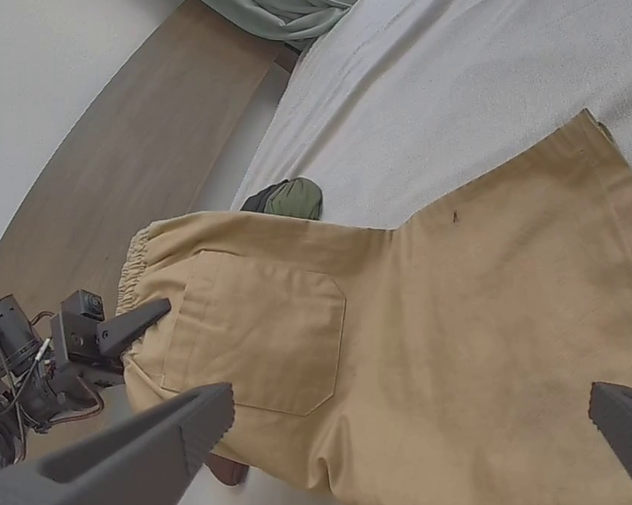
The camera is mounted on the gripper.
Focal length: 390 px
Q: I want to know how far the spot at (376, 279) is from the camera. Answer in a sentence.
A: The spot at (376, 279) sits 34.8 cm from the camera.
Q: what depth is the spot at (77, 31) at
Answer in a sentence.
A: The camera depth at the spot at (77, 31) is 104.5 cm.
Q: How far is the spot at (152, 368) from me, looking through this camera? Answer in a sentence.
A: The camera depth at the spot at (152, 368) is 29.3 cm.
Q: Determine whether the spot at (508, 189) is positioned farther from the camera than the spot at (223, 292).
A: no
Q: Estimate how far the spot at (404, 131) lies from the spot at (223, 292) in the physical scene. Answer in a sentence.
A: The 3D distance between the spot at (223, 292) and the spot at (404, 131) comes to 27.7 cm.
